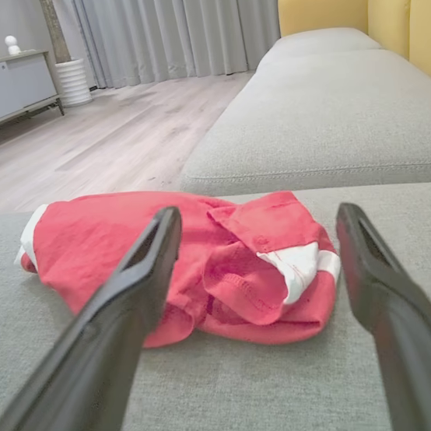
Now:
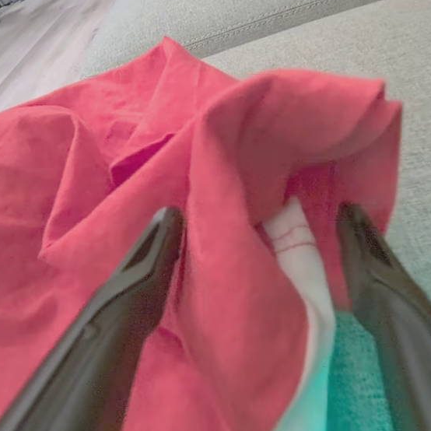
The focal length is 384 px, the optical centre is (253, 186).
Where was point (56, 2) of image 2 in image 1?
[145, 97]
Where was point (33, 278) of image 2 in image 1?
[208, 310]
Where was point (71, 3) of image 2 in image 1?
[158, 101]
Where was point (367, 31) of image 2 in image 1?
[417, 207]
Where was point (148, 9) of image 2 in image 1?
[247, 140]
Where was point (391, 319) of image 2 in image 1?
on the gripper
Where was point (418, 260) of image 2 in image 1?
out of view
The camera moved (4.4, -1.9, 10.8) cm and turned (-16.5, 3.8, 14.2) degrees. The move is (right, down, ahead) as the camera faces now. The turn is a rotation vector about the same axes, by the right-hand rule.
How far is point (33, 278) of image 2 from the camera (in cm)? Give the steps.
Match in image 1: (208, 310)
Lens distortion: small
Without the rotation = (208, 310) rotated by (16.5, -3.8, -14.2) degrees = (202, 207)
Parallax in x = 202 − 33 = 169 px
Pixels from centre = 202 − 253 = -51 px
Depth = (focal length × move right − pixels from centre × move ahead) / parallax = (384 × 4.4 − (-51) × 10.8) / 169 = (1689.6 − (-550.8)) / 169 = 2240.4 / 169 = 13.3 cm
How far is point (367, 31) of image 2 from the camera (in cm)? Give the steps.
Match in image 1: (417, 207)
Lens distortion: small
Without the rotation = (417, 207) rotated by (16.5, -3.8, -14.2) degrees = (380, 58)
Parallax in y = 58 − 31 = 27 px
Pixels from centre = 58 − 186 = -128 px
Depth = (focal length × move down − pixels from centre × move ahead) / parallax = (384 × (-1.9) − (-128) × 10.8) / 27 = (-729.6 − (-1382.4)) / 27 = 652.8 / 27 = 24.2 cm
